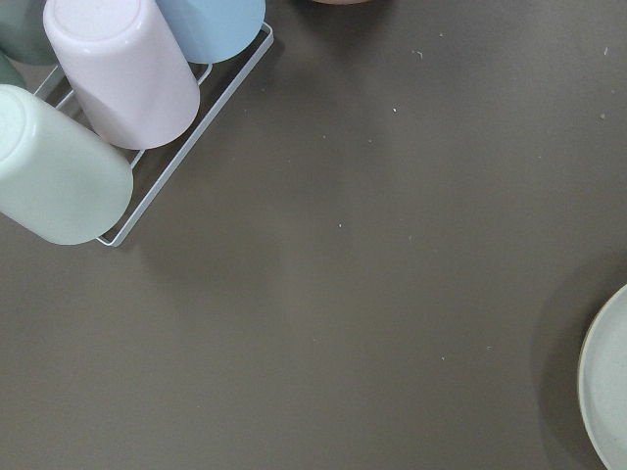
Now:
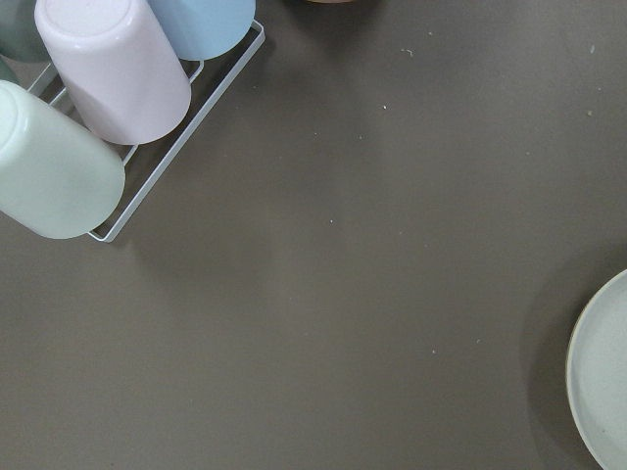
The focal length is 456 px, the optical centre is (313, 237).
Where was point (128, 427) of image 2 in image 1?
[136, 431]
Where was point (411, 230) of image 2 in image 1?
[421, 235]
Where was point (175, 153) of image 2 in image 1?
[183, 156]
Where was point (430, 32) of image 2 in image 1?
[441, 33]
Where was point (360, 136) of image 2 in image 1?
[369, 139]
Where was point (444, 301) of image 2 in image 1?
[453, 306]
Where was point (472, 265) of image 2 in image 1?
[483, 271]
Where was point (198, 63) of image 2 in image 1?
[206, 65]
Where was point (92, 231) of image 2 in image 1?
[101, 237]
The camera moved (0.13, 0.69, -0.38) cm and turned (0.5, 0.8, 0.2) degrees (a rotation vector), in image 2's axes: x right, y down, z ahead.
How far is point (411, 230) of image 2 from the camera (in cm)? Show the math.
Same point in image 1: (421, 235)
Lens distortion: small
Without the rotation = (421, 235) rotated by (-0.5, -0.8, -0.2) degrees = (414, 239)
Parallax in y = 239 - 230 = 9 px, too small to triangulate
Estimated depth ~ 37.4 cm
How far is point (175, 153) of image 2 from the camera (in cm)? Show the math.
Same point in image 1: (183, 156)
Lens distortion: small
Without the rotation = (183, 156) rotated by (-0.5, -0.8, -0.2) degrees = (176, 160)
Parallax in y = 160 - 153 = 7 px, too small to triangulate
Estimated depth ~ 37.5 cm
